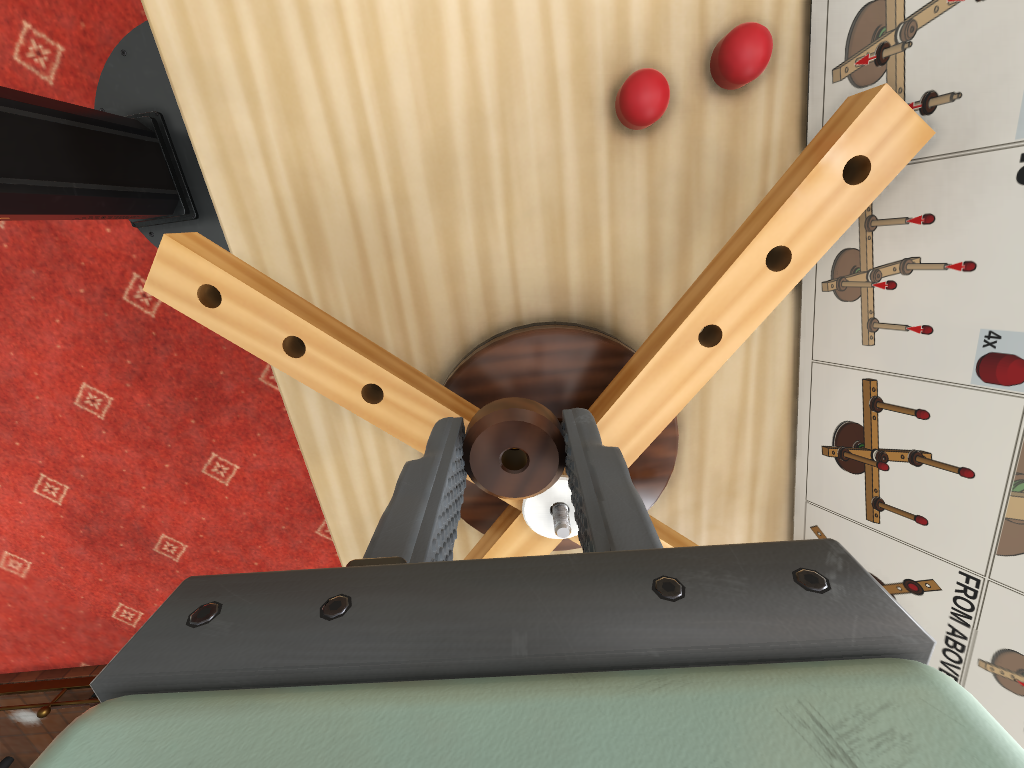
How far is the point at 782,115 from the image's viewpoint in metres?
0.226

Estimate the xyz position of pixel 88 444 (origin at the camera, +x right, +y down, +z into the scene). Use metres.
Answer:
(-1.179, 0.168, 1.223)

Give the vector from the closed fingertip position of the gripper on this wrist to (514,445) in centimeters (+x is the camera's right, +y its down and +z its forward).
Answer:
(0.0, 0.1, -1.8)

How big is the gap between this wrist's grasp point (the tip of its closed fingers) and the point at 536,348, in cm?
9.8

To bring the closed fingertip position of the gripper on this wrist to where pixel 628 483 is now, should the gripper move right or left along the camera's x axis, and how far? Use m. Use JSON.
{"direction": "right", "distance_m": 0.029}

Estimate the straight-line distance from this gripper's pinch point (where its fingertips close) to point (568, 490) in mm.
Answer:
71

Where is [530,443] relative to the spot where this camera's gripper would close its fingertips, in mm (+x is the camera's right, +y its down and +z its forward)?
(5, 0, -18)

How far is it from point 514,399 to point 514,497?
34 millimetres

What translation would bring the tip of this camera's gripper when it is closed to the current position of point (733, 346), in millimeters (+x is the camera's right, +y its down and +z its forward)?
(97, -36, 32)

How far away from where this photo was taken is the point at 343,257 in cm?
25.5

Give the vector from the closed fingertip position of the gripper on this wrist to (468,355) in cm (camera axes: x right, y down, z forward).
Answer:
(-2.7, -3.7, 10.5)

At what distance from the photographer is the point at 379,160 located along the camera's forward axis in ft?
0.775

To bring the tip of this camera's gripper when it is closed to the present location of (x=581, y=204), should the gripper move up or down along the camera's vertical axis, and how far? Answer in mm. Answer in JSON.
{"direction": "up", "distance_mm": 119}

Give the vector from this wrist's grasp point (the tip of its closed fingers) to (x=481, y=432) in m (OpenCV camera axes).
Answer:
(-0.011, -0.004, -0.019)

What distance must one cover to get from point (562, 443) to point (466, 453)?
0.106 feet

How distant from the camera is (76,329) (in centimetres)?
110.4

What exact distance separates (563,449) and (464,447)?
33 mm

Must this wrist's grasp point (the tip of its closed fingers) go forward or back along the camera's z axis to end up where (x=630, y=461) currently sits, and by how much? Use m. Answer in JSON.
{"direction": "forward", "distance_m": 0.054}

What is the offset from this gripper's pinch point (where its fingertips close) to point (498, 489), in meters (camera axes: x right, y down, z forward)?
(-0.006, 0.017, -0.011)

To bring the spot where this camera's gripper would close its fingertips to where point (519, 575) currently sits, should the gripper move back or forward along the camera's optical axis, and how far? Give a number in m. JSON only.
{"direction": "back", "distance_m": 0.093}
